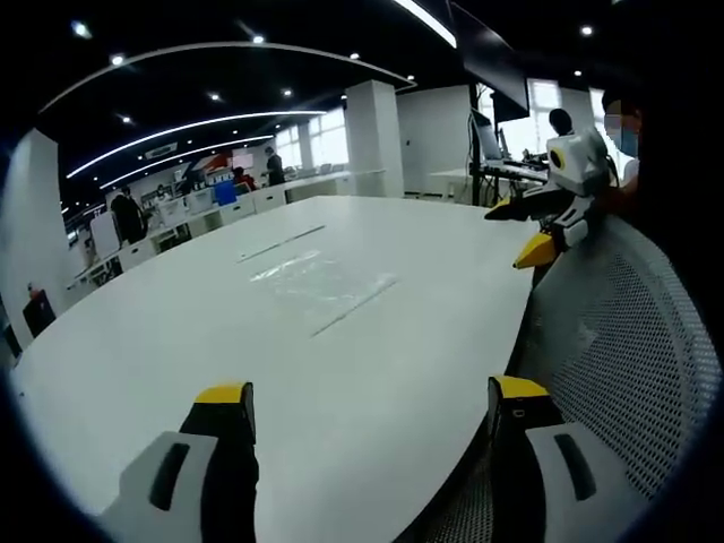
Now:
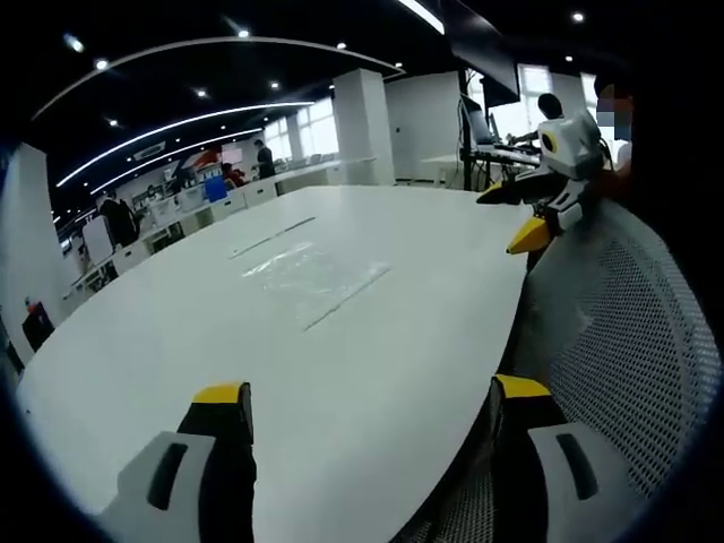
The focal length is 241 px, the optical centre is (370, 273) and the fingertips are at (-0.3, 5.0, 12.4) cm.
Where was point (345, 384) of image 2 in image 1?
[349, 390]
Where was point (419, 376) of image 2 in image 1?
[422, 386]
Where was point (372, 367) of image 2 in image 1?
[377, 375]
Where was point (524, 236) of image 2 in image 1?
[530, 251]
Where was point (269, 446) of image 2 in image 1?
[272, 446]
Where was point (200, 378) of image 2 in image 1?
[205, 378]
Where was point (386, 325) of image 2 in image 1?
[392, 335]
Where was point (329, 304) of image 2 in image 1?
[336, 312]
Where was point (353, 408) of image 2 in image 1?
[356, 415]
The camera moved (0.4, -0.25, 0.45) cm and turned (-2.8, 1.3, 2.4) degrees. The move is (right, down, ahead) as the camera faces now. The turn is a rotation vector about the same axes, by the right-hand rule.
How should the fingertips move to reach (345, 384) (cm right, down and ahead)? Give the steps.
Same point in image 1: (349, 390)
Lens distortion: small
With the camera's turn undone = (349, 390) rotated by (2.8, -1.3, -2.4) degrees = (349, 377)
Parallax in y = 377 - 384 = -7 px, too small to triangulate
Depth by eye ≈ 21.0 cm
Right of the camera ≈ -2.4 cm
Down from the camera ≈ 10.5 cm
From the fingertips = (right, down, depth) - fingertips = (-2.4, 10.5, 21.0) - (-0.3, 5.0, 12.4) = (-2.1, 5.5, 8.6) cm
Between the fingers? no
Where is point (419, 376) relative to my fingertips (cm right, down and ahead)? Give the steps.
Same point in image 1: (422, 386)
Lens distortion: small
With the camera's turn undone = (422, 386) rotated by (2.8, -1.3, -2.4) degrees = (420, 369)
Parallax in y = 369 - 376 = -7 px, too small to triangulate
Depth by eye ≈ 20.8 cm
Right of the camera ≈ 4.6 cm
Down from the camera ≈ 9.6 cm
From the fingertips = (right, down, depth) - fingertips = (4.6, 9.6, 20.8) - (-0.3, 5.0, 12.4) = (4.9, 4.6, 8.4) cm
Between the fingers? no
